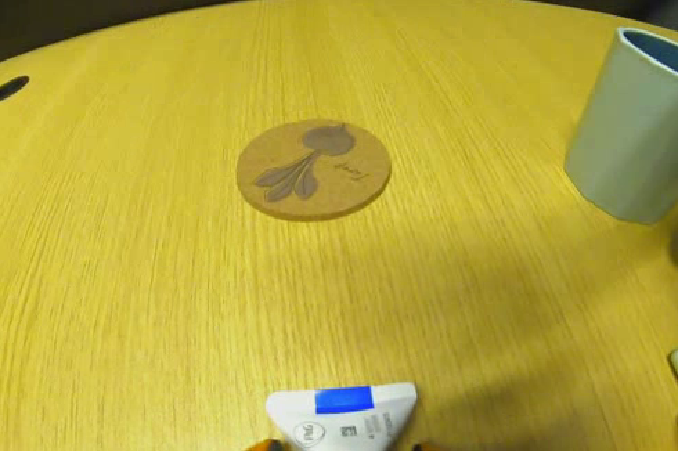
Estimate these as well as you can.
(1) Compared to 20 cm, is the coaster wider?
(A) No (B) Yes
Solution: (A) No
(2) Looking at this photo, what's the depth of the white toothpaste tube?
(A) 26.4 cm (B) 14.4 cm
Solution: (B) 14.4 cm
(3) If you measured from the camera, would the cup or the coaster be closer?
(A) the cup (B) the coaster
Solution: (A) the cup
